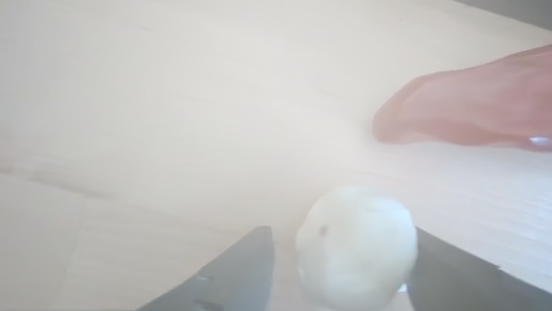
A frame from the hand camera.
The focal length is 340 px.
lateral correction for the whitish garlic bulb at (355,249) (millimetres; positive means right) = +4
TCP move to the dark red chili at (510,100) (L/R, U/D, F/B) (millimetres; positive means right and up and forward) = [+50, +45, +4]
